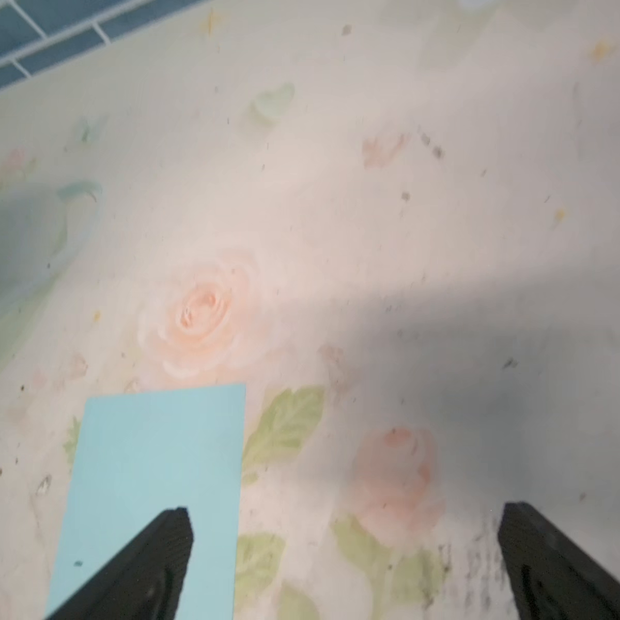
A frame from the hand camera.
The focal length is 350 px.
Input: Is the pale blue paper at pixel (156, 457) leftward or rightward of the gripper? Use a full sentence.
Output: For alignment with the pale blue paper at pixel (156, 457), the direction of travel is left.
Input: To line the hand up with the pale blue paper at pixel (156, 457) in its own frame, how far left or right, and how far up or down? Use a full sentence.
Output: The sideways and vertical offset from the gripper's axis to the pale blue paper at pixel (156, 457) is 10.8 cm left and 7.2 cm down.
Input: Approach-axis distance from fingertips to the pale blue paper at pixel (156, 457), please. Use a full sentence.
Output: The fingertips would draw even with the pale blue paper at pixel (156, 457) after a forward move of 8.8 cm.
